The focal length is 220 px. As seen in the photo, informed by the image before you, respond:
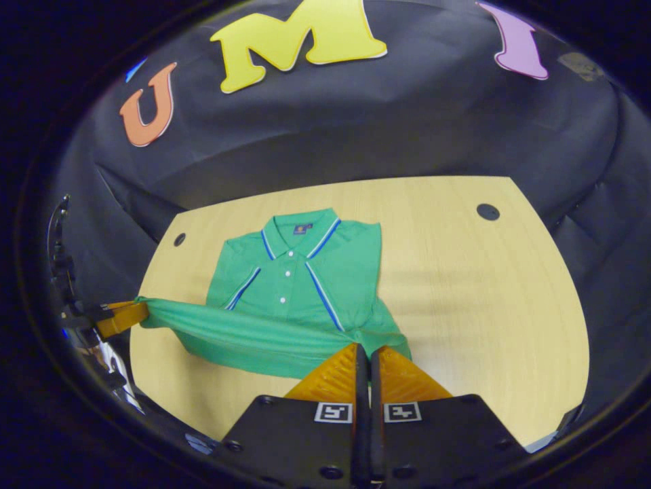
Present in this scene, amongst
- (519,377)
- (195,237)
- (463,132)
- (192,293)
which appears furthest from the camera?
(195,237)

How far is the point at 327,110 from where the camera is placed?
360 mm

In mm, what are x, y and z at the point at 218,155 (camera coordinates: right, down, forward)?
(-289, -256, 473)

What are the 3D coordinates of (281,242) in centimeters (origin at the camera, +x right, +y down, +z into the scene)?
(-9.3, -0.4, 44.8)

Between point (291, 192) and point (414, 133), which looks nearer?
point (414, 133)

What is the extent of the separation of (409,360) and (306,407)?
0.07 m

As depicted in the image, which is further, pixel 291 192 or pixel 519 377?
pixel 291 192

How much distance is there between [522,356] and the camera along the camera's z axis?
179 millimetres

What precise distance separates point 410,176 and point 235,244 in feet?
1.52

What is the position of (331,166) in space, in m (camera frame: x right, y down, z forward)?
(0.008, -0.212, 0.498)

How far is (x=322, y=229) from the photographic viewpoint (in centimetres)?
45.0

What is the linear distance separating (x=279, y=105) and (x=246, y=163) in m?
0.19

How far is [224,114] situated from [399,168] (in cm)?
45.3

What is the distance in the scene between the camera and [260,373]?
10.69 inches

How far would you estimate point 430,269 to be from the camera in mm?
334

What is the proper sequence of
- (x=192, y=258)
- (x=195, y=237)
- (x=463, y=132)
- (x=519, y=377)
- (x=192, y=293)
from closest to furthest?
(x=519, y=377) → (x=463, y=132) → (x=192, y=293) → (x=192, y=258) → (x=195, y=237)

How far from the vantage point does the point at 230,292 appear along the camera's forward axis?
38.8 centimetres

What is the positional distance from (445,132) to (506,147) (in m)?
0.17

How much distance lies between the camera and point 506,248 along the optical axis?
30.8cm

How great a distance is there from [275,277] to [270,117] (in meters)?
0.38

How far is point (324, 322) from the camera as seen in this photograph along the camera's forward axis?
12.22 inches

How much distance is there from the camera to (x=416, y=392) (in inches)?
2.77

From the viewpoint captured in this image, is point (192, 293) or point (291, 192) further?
point (291, 192)
